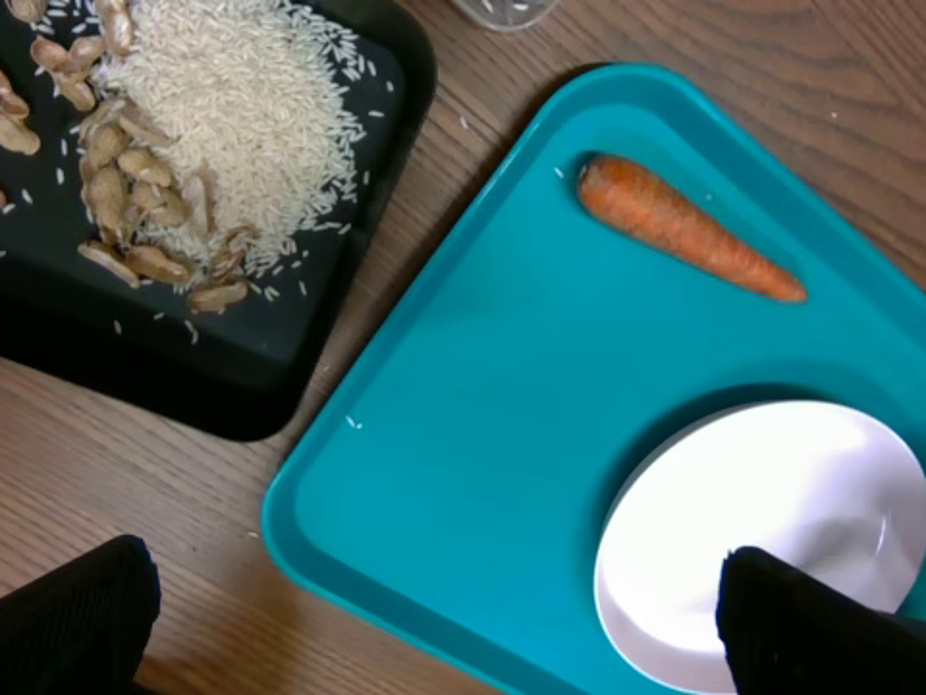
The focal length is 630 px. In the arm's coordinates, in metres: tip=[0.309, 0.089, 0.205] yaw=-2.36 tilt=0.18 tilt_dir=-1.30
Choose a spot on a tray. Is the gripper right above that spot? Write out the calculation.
Tray: at (560, 346)
Going straight down, the gripper lands at: (398, 290)
Offset right in the image ≈ 0.081 m
Offset up in the image ≈ -0.029 m
Image right, in the arm's axes = (cos(yaw), sin(yaw)) = (cos(-2.36), sin(-2.36)) = (-0.710, -0.704)
Image up, in the arm's axes = (-sin(yaw), cos(yaw)) = (0.704, -0.710)
Move = offset right × image right + offset up × image up = 0.081 × (-0.710, -0.704) + (-0.029) × (0.704, -0.710) = (-0.078, -0.036) m
Target = tip + move = (0.309, 0.089) + (-0.078, -0.036) = (0.231, 0.053) m
Distance to move = √((-0.078)² + (-0.036)²) = 0.086 m
Lined up (within 0.02 m)? 0.086 ≥ 0.02, so no
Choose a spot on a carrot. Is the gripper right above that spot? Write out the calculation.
Carrot: at (627, 199)
Going straight down, the gripper lands at: (398, 290)
Offset right in the image ≈ 0.098 m
Offset up in the image ≈ 0.044 m
Image right, in the arm's axes = (cos(yaw), sin(yaw)) = (cos(-2.36), sin(-2.36)) = (-0.710, -0.704)
Image up, in the arm's axes = (-sin(yaw), cos(yaw)) = (0.704, -0.710)
Move = offset right × image right + offset up × image up = 0.098 × (-0.710, -0.704) + 0.044 × (0.704, -0.710) = (-0.039, -0.100) m
Target = tip + move = (0.309, 0.089) + (-0.039, -0.100) = (0.270, -0.011) m
Distance to move = √((-0.039)² + (-0.100)²) = 0.107 m
Lined up (within 0.02 m)? 0.107 ≥ 0.02, so no
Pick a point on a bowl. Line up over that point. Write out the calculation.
Bowl: at (791, 479)
Going straight down, the gripper lands at: (398, 290)
Offset right in the image ≈ 0.216 m
Offset up in the image ≈ -0.107 m
Image right, in the arm's axes = (cos(yaw), sin(yaw)) = (cos(-2.36), sin(-2.36)) = (-0.710, -0.704)
Image up, in the arm's axes = (-sin(yaw), cos(yaw)) = (0.704, -0.710)
Move = offset right × image right + offset up × image up = 0.216 × (-0.710, -0.704) + (-0.107) × (0.704, -0.710) = (-0.229, -0.076) m
Target = tip + move = (0.309, 0.089) + (-0.229, -0.076) = (0.080, 0.013) m
Distance to move = √((-0.229)² + (-0.076)²) = 0.241 m
Lined up already (within 0.02 m)? 0.241 ≥ 0.02, so no
